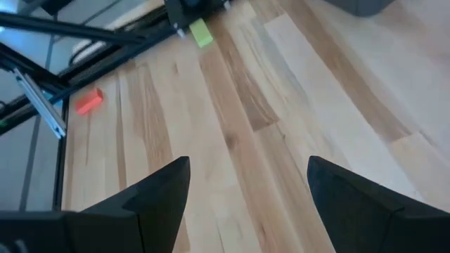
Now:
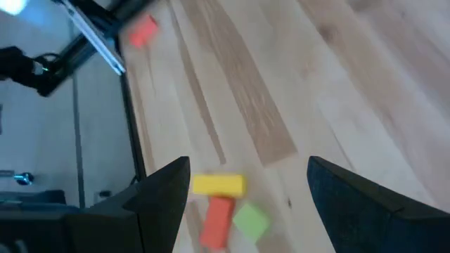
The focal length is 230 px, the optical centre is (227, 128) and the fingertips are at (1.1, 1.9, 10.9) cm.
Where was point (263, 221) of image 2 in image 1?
out of view
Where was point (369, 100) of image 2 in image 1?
[250, 211]
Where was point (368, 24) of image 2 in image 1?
[260, 142]
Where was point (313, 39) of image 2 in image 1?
[220, 144]
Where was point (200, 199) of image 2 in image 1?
out of view
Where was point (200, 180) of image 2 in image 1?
out of view
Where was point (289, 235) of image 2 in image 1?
out of view
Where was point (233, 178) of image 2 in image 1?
out of view
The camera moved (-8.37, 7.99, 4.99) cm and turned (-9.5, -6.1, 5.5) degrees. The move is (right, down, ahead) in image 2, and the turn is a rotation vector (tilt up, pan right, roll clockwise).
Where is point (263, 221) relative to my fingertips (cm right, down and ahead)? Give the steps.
Same point in image 1: out of view, so can't triangulate
Depth by eye ~ 25.1 cm
Right of the camera ~ 3.9 cm
Down from the camera ~ 10.3 cm
From the fingertips = (right, down, depth) - fingertips = (3.9, 10.3, 25.1) - (1.1, 1.9, 10.9) = (2.8, 8.4, 14.2) cm
Would the fingertips close on that exact spot? no
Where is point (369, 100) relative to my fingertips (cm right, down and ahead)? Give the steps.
Same point in image 1: (250, 211)
Lens distortion: small
With the camera's turn undone = (250, 211) rotated by (9.5, 6.1, -5.5) degrees = (279, 167)
Shift in x = 279 - 369 = -90 px
Pixels from centre = 279 - 227 = 52 px
Depth = (focal length * move right - pixels from centre * move ahead) / shift = (230 * (-8.37) - 52 * 4.99) / (-90) = (-1925.1 - 259.48) / (-90) = -2184.58 / (-90) = 24.3 cm
Right of the camera ~ 15.2 cm
Down from the camera ~ -2.9 cm
From the fingertips = (right, down, depth) - fingertips = (15.2, -2.9, 24.3) - (1.1, 1.9, 10.9) = (14.1, -4.8, 13.4) cm
Would the fingertips close on that exact spot? no
